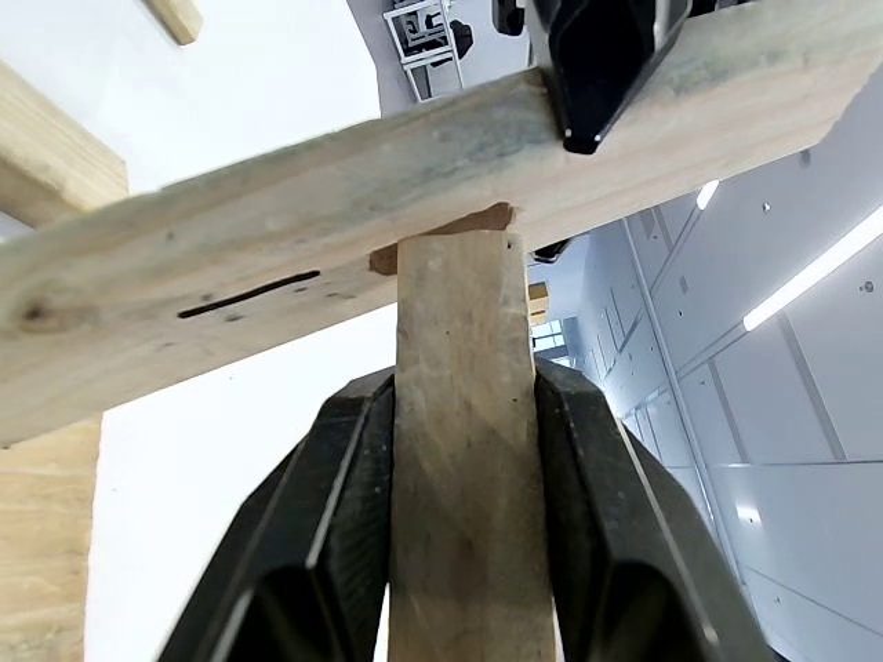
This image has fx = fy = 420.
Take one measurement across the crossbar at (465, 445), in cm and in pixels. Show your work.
Actual size ≈ 2.7 cm
Edge pixels: (393, 445), (537, 445)
Apparent size = 537 - 393 = 144 px
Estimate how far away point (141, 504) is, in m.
0.158
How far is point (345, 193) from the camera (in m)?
0.077
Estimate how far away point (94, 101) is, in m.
0.180
